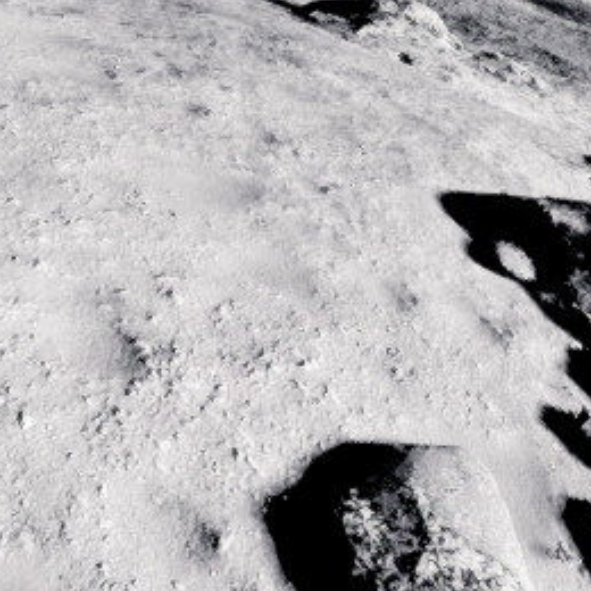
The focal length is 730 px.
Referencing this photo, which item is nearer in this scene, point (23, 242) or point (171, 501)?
point (171, 501)

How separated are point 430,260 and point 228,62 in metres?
6.54

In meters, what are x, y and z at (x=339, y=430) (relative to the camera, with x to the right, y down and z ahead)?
(0.30, 0.92, 4.93)

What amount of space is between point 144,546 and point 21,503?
0.61 m

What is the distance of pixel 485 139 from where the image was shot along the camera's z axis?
59.2 ft

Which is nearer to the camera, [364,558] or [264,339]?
[364,558]

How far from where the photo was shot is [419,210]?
9.89 meters

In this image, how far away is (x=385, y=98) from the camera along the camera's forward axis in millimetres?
16597

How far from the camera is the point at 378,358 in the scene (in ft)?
19.5

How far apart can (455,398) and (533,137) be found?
1920 centimetres

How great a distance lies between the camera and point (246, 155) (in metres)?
8.79

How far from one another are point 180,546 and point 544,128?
26338 millimetres

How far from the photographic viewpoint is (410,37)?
3152 cm

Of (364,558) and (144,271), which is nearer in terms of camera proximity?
(364,558)

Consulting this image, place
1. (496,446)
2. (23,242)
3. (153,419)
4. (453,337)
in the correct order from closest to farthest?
(153,419)
(23,242)
(496,446)
(453,337)

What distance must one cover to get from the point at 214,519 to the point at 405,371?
258cm

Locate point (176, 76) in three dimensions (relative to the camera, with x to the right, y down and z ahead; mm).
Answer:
(-1721, -3162, 10490)

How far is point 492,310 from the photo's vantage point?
7.94 m

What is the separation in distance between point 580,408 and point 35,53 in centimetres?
739

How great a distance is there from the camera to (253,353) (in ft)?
17.1

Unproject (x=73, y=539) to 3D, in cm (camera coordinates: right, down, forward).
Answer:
(-103, 113, 336)

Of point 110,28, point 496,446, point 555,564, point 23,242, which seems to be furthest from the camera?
point 110,28

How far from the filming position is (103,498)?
362 cm
